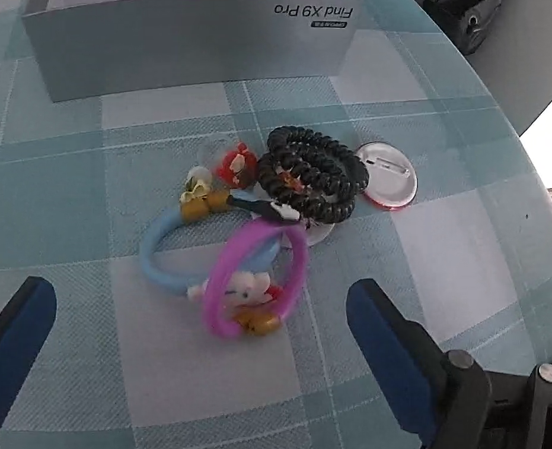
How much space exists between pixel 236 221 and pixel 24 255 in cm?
10.0

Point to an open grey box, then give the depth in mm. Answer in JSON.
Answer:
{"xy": [188, 53], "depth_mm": 171}

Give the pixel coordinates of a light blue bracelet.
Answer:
(162, 255)

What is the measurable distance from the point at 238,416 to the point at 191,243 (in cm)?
7.8

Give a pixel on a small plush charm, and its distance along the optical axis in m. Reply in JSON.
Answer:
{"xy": [251, 290], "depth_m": 0.140}

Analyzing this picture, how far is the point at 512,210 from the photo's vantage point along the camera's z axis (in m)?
0.210

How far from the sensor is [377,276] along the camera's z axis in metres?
0.172

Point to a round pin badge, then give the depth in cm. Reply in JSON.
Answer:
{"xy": [390, 174], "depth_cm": 19.6}

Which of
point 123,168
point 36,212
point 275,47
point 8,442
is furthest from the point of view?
point 275,47

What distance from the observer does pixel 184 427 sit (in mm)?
127

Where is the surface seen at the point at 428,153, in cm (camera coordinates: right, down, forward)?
(9.7, -4.1, 21.2)

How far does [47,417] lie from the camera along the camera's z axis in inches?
4.42

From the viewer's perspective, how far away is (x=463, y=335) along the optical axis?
169 millimetres

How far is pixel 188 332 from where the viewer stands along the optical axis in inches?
5.63

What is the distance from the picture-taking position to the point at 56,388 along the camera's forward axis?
4.66 inches

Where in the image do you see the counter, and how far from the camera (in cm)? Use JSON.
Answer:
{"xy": [22, 195], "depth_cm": 14.5}

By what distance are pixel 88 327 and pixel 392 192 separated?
163 millimetres

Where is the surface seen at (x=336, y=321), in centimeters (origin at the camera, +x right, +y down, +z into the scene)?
(2.8, 4.3, 15.9)

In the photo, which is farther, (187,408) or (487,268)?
(487,268)

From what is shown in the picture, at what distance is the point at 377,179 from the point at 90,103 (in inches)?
6.44

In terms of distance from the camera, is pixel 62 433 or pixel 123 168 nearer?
pixel 62 433

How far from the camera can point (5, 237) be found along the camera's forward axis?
0.135 m
